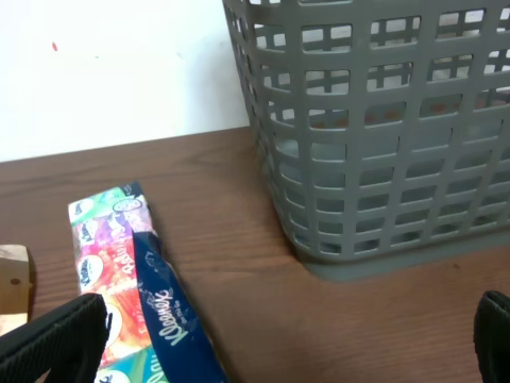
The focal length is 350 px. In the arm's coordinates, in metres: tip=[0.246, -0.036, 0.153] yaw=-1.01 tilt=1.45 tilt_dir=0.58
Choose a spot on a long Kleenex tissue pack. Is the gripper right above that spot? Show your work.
Long Kleenex tissue pack: pixel (158, 347)
Spot straight below the gripper: below the image
Gap right in the image: about -0.074 m
Gap up in the image: about 0.058 m
Image right, in the arm's axes = (cos(yaw), sin(yaw)) = (cos(-1.01), sin(-1.01)) = (0.532, -0.847)
Image up, in the arm's axes = (-sin(yaw), cos(yaw)) = (0.847, 0.532)
Move = gap right * image right + gap up * image up = -0.074 * (0.532, -0.847) + 0.058 * (0.847, 0.532) = (0.010, 0.094) m
Goal = tip + move = (0.246, -0.036) + (0.010, 0.094) = (0.256, 0.058) m
Length of the move = sqrt(0.010^2 + 0.094^2) = 0.095 m
Lined up (within 0.02 m)? 0.095 >= 0.02, so no
